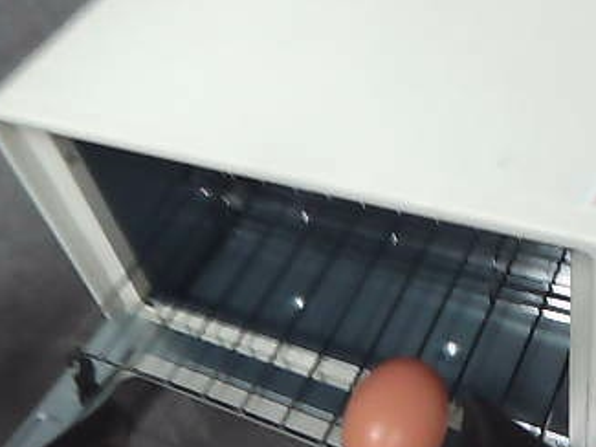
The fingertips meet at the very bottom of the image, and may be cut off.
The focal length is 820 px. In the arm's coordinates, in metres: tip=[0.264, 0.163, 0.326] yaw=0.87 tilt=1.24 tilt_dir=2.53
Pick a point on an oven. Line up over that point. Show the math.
Oven: at (479, 66)
Where the gripper would land: below the image
Error right in the image ~ 0.057 m
Error up in the image ~ 0.233 m
Image right, in the arm's axes = (cos(yaw), sin(yaw)) = (cos(0.87), sin(0.87)) = (0.645, 0.764)
Image up, in the arm's axes = (-sin(yaw), cos(yaw)) = (-0.764, 0.645)
Move = error right * image right + error up * image up = 0.057 * (0.645, 0.764) + 0.233 * (-0.764, 0.645) = (-0.141, 0.194) m
New position = tip + move = (0.264, 0.163) + (-0.141, 0.194) = (0.123, 0.357) m
Distance to move = sqrt((-0.141)**2 + 0.194**2) = 0.240 m
Lined up to begin with (within 0.02 m)? 0.240 >= 0.02, so no
